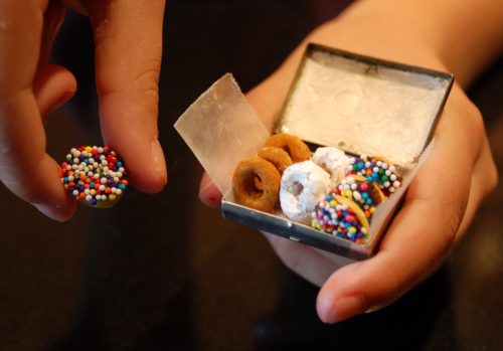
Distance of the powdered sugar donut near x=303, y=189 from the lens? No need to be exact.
0.14 m.
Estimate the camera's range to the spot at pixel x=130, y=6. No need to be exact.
About 0.14 m.
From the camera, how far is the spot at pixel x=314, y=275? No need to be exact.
0.16 m or so.
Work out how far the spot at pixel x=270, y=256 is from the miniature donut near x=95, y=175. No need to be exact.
They're about 0.05 m apart.
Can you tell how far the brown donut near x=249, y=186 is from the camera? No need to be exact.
0.15 m or so.
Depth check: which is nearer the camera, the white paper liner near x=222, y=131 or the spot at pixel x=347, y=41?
That's the white paper liner near x=222, y=131.
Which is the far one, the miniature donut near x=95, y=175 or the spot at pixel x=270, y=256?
My answer is the spot at pixel x=270, y=256.
